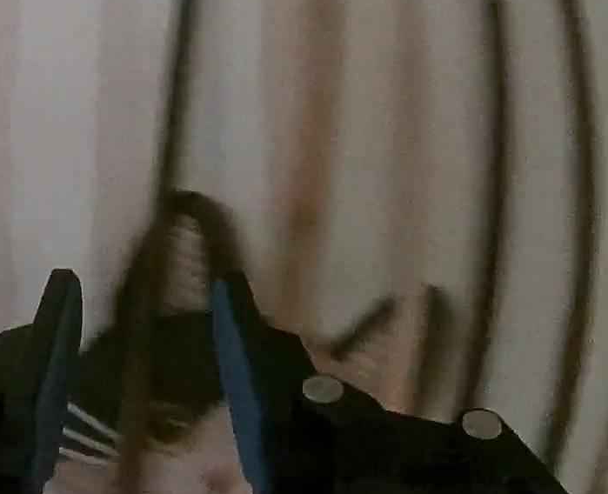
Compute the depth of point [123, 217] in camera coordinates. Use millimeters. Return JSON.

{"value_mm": 130}

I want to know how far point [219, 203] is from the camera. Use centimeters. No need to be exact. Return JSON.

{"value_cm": 13}

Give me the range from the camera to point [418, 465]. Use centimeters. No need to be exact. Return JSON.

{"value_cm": 7}

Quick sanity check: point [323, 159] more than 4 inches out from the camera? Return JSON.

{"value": true}

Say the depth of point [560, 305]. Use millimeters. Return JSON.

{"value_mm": 153}

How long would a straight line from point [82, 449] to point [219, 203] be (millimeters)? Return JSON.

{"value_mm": 78}

